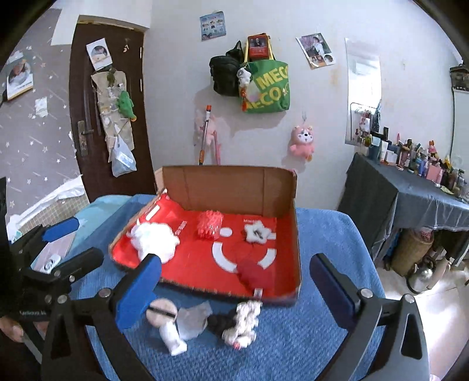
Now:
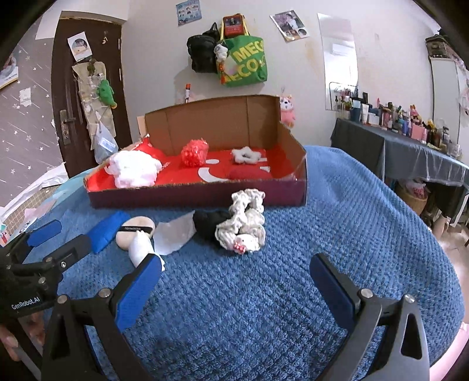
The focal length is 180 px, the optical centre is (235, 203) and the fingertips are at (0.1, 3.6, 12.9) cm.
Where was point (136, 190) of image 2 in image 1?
[160, 280]
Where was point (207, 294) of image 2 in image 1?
[214, 369]
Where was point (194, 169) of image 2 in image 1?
[208, 243]
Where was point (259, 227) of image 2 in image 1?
[253, 330]
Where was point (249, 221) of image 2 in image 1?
[247, 326]
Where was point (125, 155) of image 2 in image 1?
[146, 230]
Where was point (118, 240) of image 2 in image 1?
[148, 318]
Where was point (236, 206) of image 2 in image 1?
[238, 318]
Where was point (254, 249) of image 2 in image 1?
[246, 345]
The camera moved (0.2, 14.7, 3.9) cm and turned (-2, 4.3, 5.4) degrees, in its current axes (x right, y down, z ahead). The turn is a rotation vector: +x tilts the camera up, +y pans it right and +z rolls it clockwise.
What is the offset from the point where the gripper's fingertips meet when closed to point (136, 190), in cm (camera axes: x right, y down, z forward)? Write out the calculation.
Match in image 1: (160, 280)
Lens distortion: too large to triangulate
Depth by eye: about 21.8 cm
Right of the camera: about -13.3 cm
Down from the camera: about -1.7 cm
From the fingertips = (right, down, depth) - fingertips = (-13.3, -1.7, 21.8) - (0.1, 3.6, 12.9) = (-13.4, -5.3, 8.9) cm
Between the fingers? no
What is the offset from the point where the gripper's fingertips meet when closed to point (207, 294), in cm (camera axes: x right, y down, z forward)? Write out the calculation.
Match in image 1: (214, 369)
Lens distortion: too large to triangulate
Depth by eye: about 13.0 cm
Right of the camera: about -2.2 cm
Down from the camera: about 7.3 cm
From the fingertips = (right, down, depth) - fingertips = (-2.2, 7.3, 13.0) - (0.1, 3.6, 12.9) = (-2.3, 3.7, 0.1) cm
Between the fingers? no
